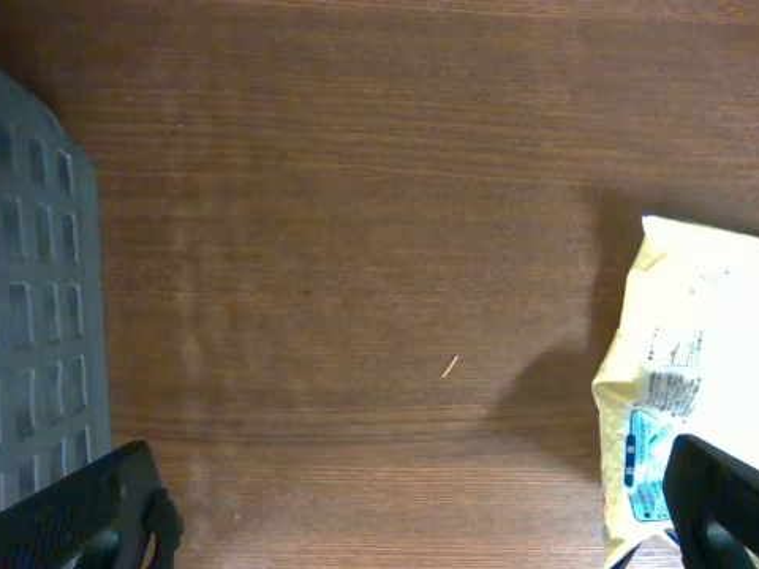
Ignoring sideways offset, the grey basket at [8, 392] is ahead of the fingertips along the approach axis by 0.104 m.
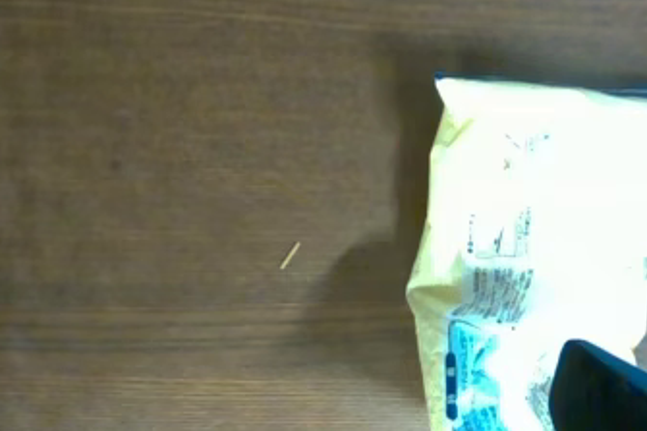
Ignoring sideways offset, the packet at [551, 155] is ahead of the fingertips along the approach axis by 0.194 m.
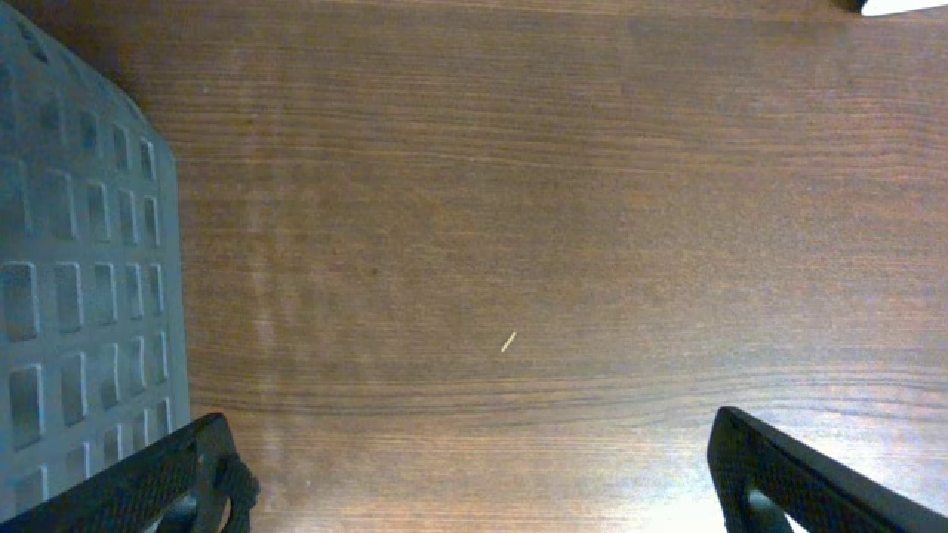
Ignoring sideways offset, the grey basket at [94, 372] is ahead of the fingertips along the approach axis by 0.102 m.
